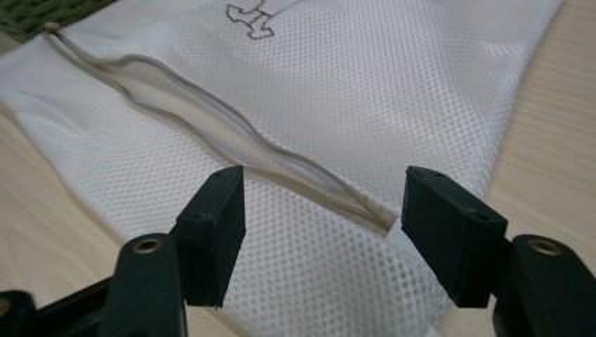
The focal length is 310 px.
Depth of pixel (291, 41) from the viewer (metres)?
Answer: Around 0.234 metres
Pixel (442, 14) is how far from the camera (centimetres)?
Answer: Around 23.2 centimetres
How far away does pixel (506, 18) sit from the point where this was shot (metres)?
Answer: Around 0.245 metres
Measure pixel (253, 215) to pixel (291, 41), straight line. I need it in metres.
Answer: Around 0.141 metres
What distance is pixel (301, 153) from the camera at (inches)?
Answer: Around 6.8 inches
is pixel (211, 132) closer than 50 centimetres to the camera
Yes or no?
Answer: Yes
